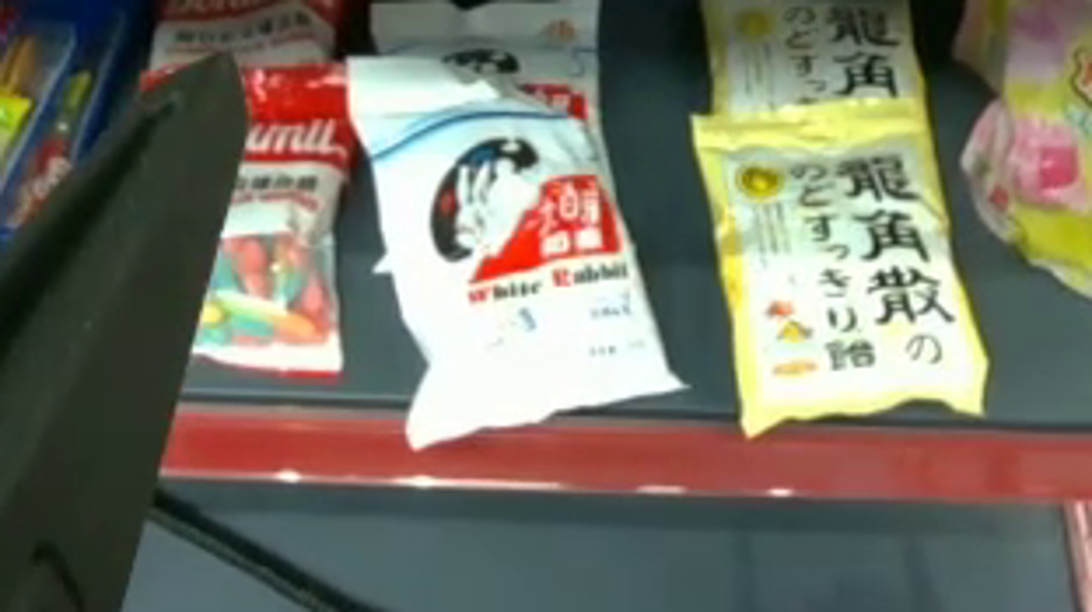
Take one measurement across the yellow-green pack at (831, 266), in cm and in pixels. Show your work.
True span: about 10.3 cm
Opposite edges: (726, 284), (950, 247)
Span in pixels = sqrt((950 - 726)^2 + (284 - 247)^2) = 227 px
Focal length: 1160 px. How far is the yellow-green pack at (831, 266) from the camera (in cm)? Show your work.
Distance = focal length * true span / span in pixels = 1160 * 10.3 / 227 = 52.6 cm
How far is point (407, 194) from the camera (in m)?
0.499
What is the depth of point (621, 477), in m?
0.490
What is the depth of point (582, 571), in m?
0.742
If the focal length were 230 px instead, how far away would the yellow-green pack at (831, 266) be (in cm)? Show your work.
Distance = focal length * true span / span in pixels = 230 * 10.3 / 227 = 10.4 cm
